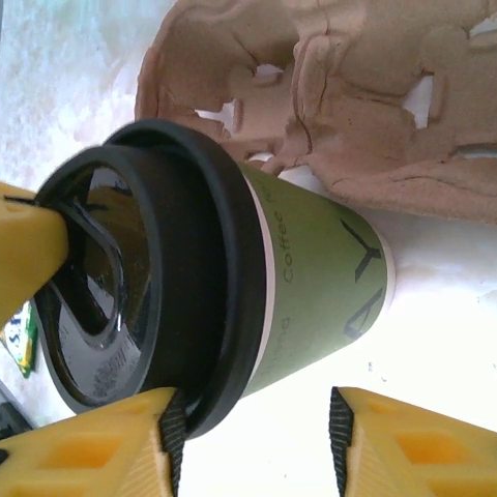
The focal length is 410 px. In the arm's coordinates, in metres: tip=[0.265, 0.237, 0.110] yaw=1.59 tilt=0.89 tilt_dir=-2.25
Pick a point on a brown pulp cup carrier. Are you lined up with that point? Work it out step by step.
Brown pulp cup carrier: at (316, 77)
Spot straight below the gripper: (258, 406)
Error right in the picture ≈ -0.021 m (measured in the arm's xy plane; from this camera angle, the point appears right of the landing spot)
Error up in the picture ≈ 0.107 m
Picture right, in the arm's axes = (cos(yaw), sin(yaw)) = (cos(1.59), sin(1.59)) = (-0.019, 1.000)
Picture up, in the arm's axes = (-sin(yaw), cos(yaw)) = (-1.000, -0.019)
Move = error right * picture right + error up * picture up = -0.021 * (-0.019, 1.000) + 0.107 * (-1.000, -0.019) = (-0.107, -0.023) m
Target = tip + move = (0.265, 0.237) + (-0.107, -0.023) = (0.158, 0.214) m
Distance to move = sqrt((-0.107)^2 + (-0.023)^2) = 0.109 m
Lined up (within 0.02 m)? 0.109 >= 0.02, so no
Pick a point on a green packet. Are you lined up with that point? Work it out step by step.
Green packet: at (18, 335)
Spot straight below the gripper: (258, 406)
Error right in the picture ≈ -0.410 m
Error up in the picture ≈ -0.025 m (measured in the arm's xy plane; from this camera angle, the point appears above the landing spot)
Picture right, in the arm's axes = (cos(yaw), sin(yaw)) = (cos(1.59), sin(1.59)) = (-0.019, 1.000)
Picture up, in the arm's axes = (-sin(yaw), cos(yaw)) = (-1.000, -0.019)
Move = error right * picture right + error up * picture up = -0.410 * (-0.019, 1.000) + (-0.025) * (-1.000, -0.019) = (0.033, -0.410) m
Target = tip + move = (0.265, 0.237) + (0.033, -0.410) = (0.298, -0.173) m
Distance to move = sqrt(0.033^2 + (-0.410)^2) = 0.411 m
Lined up (within 0.02 m)? 0.411 >= 0.02, so no
